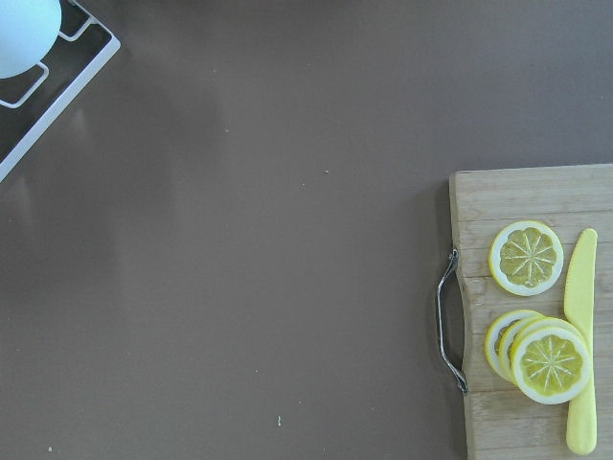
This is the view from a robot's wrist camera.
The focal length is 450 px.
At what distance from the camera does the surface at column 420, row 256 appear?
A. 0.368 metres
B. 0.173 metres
A.
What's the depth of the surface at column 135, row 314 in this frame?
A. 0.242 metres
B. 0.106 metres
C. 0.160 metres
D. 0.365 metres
D.
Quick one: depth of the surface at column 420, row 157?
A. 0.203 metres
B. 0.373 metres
B.
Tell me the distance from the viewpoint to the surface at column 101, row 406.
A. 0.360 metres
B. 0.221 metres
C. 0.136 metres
A.
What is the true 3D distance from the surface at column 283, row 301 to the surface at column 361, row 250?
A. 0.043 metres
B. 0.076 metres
B.
